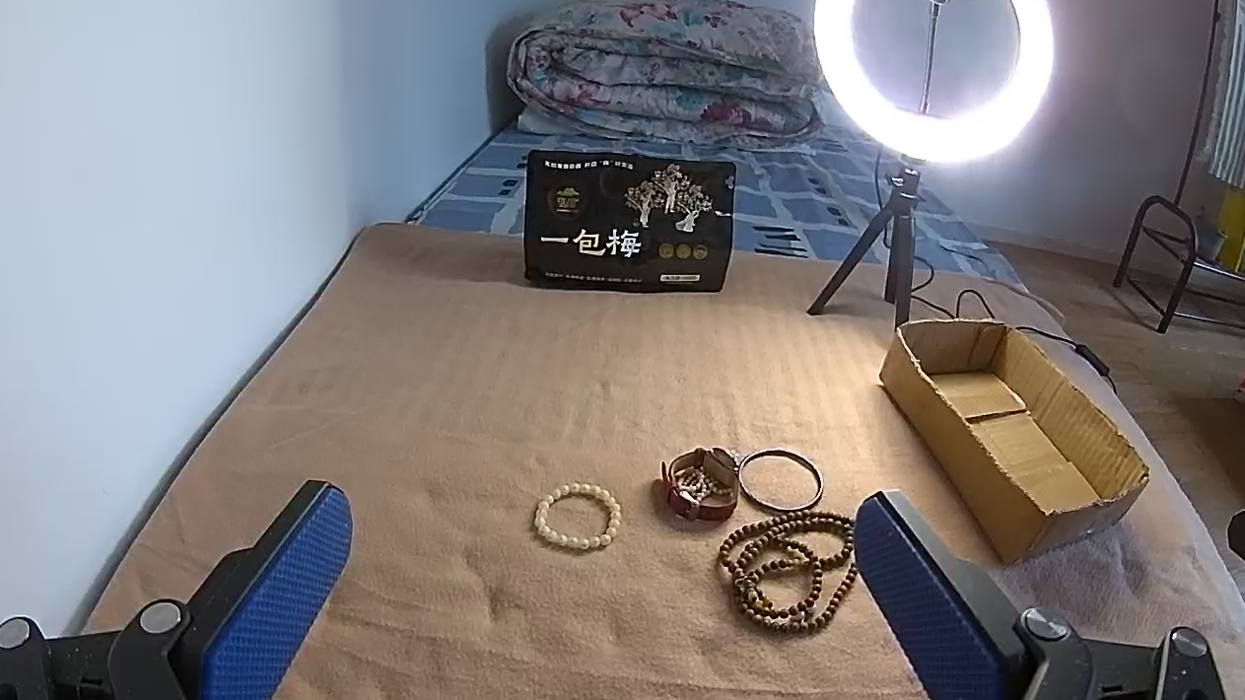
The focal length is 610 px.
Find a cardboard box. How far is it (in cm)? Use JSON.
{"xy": [1045, 471], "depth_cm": 43.2}
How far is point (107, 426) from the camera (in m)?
0.341
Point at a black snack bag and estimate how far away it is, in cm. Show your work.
Pixel: (629, 222)
Opposite edges: (525, 216), (732, 227)
Size in pixels = √((732 - 525)² + (227 - 216)²) = 207 px
True size ≈ 23.3 cm
Distance = focal length × true size / size in pixels = 610 × 23.3 / 207 = 68.7 cm
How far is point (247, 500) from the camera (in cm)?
39.3
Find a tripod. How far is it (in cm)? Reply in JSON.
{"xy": [897, 213], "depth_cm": 59.4}
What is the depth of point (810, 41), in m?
1.154
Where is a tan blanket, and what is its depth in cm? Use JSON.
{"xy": [481, 680], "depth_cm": 30.2}
